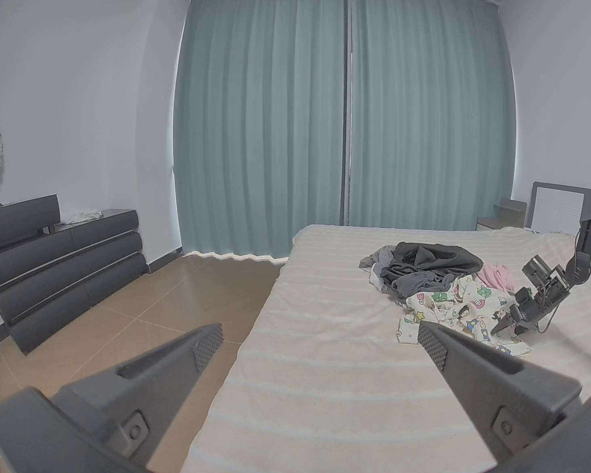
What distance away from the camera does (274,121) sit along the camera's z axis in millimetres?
1582

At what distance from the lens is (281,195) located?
1.75 m

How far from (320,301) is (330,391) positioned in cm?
30.0

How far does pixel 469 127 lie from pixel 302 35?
1667 millimetres

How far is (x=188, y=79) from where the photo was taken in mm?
1566

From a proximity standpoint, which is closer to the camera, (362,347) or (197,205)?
(362,347)

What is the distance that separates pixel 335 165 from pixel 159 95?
5.552 ft

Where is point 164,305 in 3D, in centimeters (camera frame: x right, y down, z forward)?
(-87.4, 46.2, 126.0)

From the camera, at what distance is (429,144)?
55.93 inches

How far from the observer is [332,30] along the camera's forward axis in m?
1.26

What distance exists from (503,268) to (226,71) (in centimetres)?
230.4

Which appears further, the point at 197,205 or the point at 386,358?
the point at 197,205

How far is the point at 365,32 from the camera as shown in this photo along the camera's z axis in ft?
4.01

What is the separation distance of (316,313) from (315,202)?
126.0cm

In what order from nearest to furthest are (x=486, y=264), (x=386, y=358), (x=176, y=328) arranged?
(x=386, y=358) < (x=486, y=264) < (x=176, y=328)

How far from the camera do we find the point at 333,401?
1.004 ft

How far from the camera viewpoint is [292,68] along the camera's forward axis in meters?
1.42

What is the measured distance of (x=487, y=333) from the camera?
0.36 metres

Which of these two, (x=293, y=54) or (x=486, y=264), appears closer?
(x=486, y=264)

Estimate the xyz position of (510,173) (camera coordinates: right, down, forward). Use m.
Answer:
(2.105, -0.600, 1.363)

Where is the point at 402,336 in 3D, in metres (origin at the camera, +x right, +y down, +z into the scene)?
(0.248, 0.244, 0.433)

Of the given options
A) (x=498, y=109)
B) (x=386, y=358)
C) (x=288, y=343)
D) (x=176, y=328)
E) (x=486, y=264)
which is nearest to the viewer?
(x=386, y=358)

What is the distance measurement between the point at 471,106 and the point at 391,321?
79.27 inches
